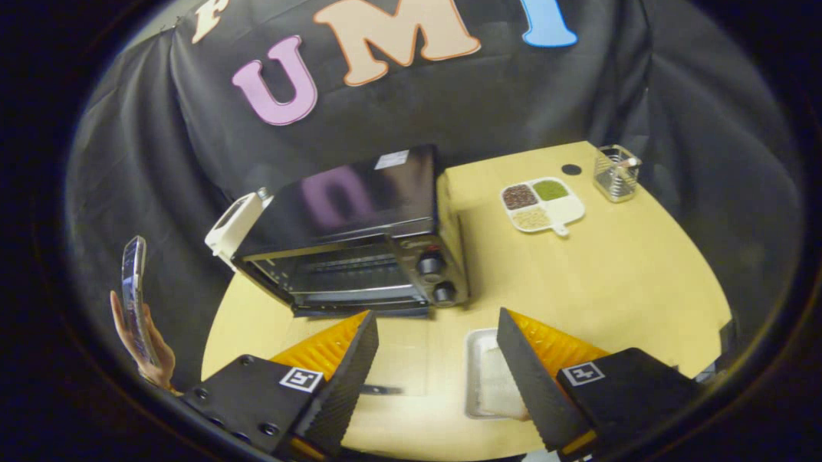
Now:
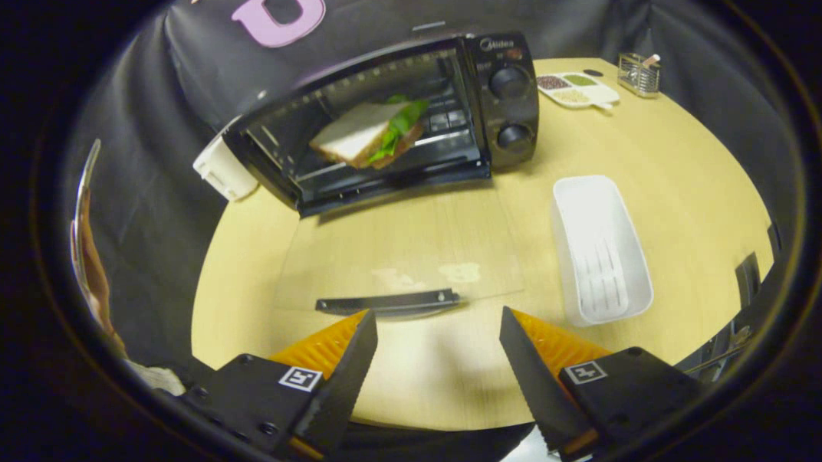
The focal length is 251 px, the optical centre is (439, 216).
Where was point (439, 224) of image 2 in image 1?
[389, 343]
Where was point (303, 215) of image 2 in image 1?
[295, 314]
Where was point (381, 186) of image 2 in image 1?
[352, 306]
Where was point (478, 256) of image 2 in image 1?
[410, 371]
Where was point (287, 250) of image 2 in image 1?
[284, 335]
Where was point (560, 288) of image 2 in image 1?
[461, 401]
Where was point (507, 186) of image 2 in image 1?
[445, 319]
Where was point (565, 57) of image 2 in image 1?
[549, 145]
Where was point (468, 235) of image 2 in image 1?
[406, 356]
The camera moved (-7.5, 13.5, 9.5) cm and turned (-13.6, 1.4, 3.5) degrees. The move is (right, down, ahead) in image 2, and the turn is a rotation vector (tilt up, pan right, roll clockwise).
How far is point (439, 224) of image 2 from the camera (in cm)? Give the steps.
Match in image 1: (389, 343)
Lens distortion: too large to triangulate
Estimated depth ≈ 28.2 cm
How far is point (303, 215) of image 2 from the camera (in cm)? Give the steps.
Match in image 1: (295, 314)
Lens distortion: too large to triangulate
Estimated depth ≈ 30.3 cm
